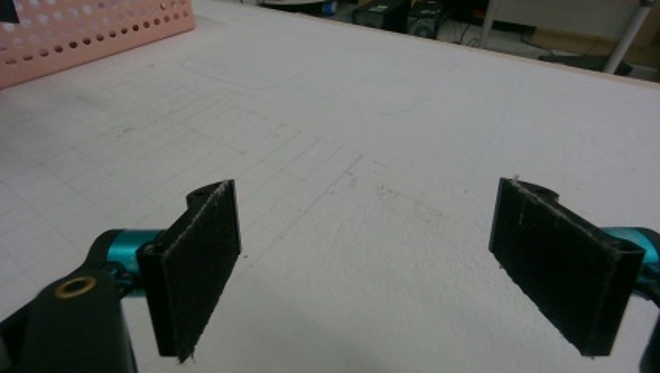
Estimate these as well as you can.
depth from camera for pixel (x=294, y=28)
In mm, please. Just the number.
488

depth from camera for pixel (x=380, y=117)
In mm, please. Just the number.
297

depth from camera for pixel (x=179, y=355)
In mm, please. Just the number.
67

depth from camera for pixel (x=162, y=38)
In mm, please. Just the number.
456

